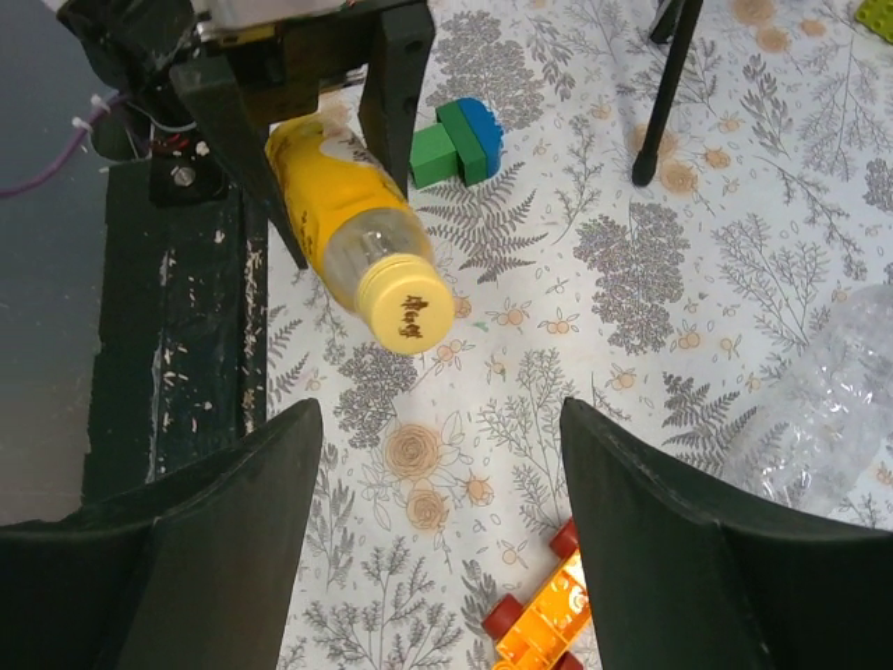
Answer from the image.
Q: If someone at the camera is told to take the rightmost of the two, which do they pick, the orange toy car or the bottle at (x=364, y=240)?
A: the orange toy car
Q: Scanning upward from the bottom edge of the image, which of the orange toy car or the yellow cap at (x=405, y=303) do you hit first?
A: the orange toy car
Q: Someone says the orange toy car is nearer to the camera than the yellow cap at (x=405, y=303). Are they right?
A: no
Q: After swapping the positions of the orange toy car and the bottle at (x=364, y=240) in an editor, which side of the bottle at (x=364, y=240) is the orange toy car on, right or left?
A: left
Q: Suppose the picture is drawn on a screen starting at its top row. Which shows up first, the bottle at (x=364, y=240) or the orange toy car?
A: the bottle
